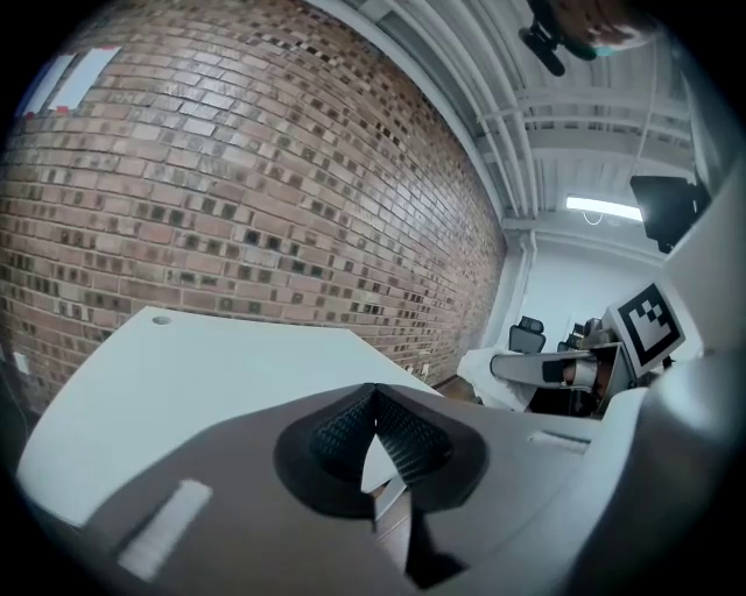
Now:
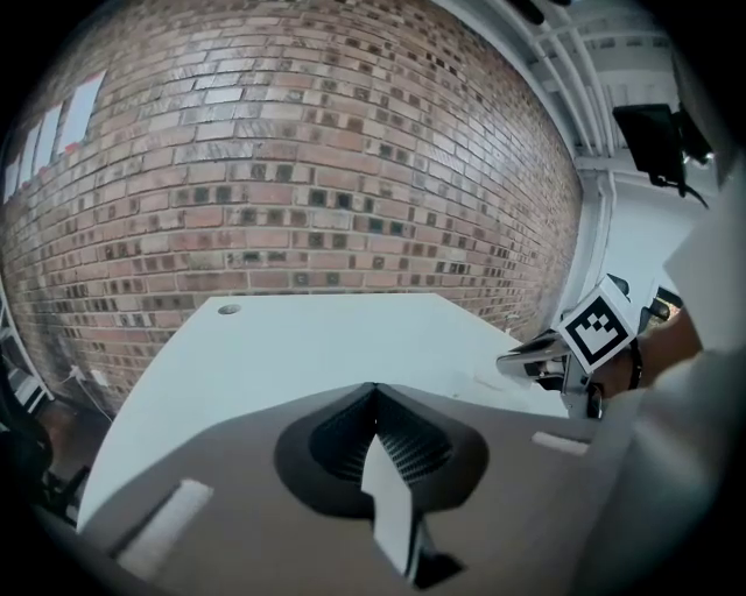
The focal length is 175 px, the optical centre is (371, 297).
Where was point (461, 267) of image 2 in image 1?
[374, 308]
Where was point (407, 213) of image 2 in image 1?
[327, 260]
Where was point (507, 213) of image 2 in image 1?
[422, 265]
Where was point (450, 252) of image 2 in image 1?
[365, 295]
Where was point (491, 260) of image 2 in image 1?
[404, 303]
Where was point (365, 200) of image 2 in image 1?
[291, 245]
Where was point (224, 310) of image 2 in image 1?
[157, 320]
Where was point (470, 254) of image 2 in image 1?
[384, 298]
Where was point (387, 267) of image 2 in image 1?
[305, 303]
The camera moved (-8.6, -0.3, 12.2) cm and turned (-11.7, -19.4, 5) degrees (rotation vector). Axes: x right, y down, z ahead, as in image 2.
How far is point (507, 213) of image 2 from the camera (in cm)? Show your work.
Same point in image 1: (422, 265)
Lens distortion: too large to triangulate
Estimated depth ≈ 75.4 cm
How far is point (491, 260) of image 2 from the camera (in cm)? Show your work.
Same point in image 1: (404, 303)
Lens distortion: too large to triangulate
Estimated depth ≈ 82.0 cm
